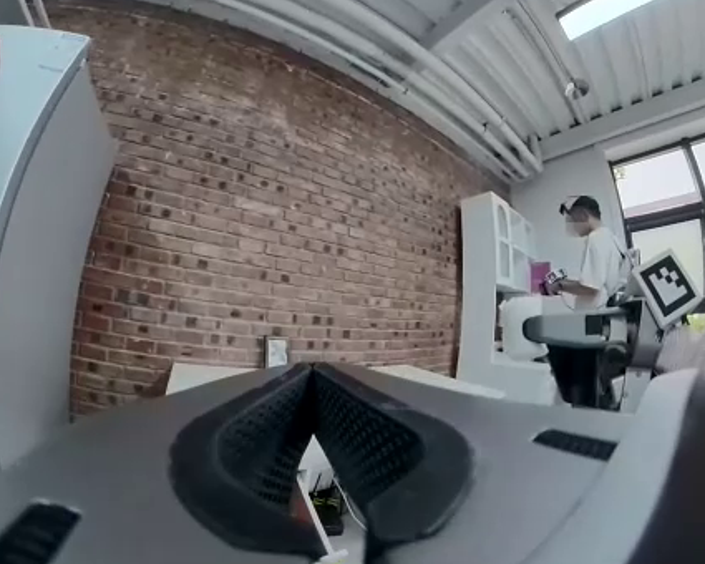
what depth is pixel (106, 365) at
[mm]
roughly 672 mm
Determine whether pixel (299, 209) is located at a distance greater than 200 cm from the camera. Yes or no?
no
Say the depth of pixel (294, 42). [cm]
roughly 110.5 cm
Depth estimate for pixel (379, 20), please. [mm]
roughly 951 mm
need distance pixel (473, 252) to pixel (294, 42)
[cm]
roughly 187.4 cm
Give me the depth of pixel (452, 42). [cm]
roughly 119.9 cm
